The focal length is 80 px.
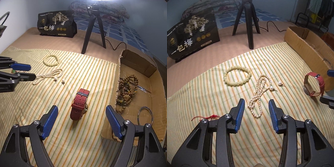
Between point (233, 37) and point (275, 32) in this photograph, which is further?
point (275, 32)

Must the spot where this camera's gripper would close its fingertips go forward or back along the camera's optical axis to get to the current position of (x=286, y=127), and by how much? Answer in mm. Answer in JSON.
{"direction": "back", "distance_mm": 71}

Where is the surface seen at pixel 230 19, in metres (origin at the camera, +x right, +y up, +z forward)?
(-0.161, 0.491, 0.447)

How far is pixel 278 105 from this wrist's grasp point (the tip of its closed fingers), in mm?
52

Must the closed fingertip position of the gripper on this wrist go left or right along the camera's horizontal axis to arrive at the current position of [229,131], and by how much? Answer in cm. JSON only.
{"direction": "left", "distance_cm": 3.0}

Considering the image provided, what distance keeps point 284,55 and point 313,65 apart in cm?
9.5

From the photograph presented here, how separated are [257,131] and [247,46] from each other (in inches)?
9.48

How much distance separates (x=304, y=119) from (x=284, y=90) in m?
0.084

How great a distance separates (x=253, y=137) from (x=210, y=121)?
0.086 meters

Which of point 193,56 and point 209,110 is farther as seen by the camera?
point 193,56

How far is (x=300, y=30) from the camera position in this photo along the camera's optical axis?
229mm

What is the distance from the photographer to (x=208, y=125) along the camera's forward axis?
6.5 cm

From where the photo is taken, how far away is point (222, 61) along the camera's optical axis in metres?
0.204

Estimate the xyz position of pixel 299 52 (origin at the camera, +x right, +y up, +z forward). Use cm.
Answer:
(15.7, 10.0, 20.8)

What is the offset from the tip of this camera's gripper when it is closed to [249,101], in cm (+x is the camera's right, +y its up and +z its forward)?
(-1.0, -0.4, 1.9)

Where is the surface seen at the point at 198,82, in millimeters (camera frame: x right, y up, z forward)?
(-134, 2, 171)

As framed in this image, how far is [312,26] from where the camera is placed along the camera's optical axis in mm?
1323

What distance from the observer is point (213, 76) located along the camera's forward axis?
0.180m

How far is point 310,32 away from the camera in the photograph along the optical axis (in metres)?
0.227

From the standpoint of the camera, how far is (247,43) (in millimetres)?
247

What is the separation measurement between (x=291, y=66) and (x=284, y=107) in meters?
0.116

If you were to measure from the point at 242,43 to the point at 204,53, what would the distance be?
0.445ft

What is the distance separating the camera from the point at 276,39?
0.262 meters

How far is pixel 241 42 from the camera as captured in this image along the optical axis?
250 millimetres

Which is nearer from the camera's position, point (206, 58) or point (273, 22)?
point (206, 58)

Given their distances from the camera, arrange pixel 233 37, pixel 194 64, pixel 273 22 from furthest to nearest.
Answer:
pixel 273 22 > pixel 233 37 > pixel 194 64

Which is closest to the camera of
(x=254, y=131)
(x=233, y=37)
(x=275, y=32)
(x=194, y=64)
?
(x=254, y=131)
